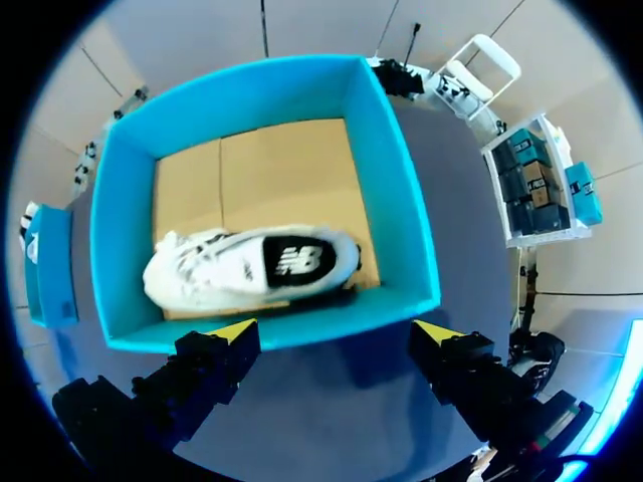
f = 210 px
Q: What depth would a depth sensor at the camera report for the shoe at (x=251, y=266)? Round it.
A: 18cm.
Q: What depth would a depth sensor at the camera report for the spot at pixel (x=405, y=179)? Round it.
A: 18cm.
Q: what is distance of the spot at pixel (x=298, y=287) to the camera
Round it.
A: 20cm.
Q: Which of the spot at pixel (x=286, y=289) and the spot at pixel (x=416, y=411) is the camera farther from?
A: The spot at pixel (x=416, y=411).
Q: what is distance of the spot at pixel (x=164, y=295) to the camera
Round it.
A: 19cm.
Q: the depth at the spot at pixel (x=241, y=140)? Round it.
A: 29cm.
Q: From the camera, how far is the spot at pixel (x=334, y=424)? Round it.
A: 27cm.
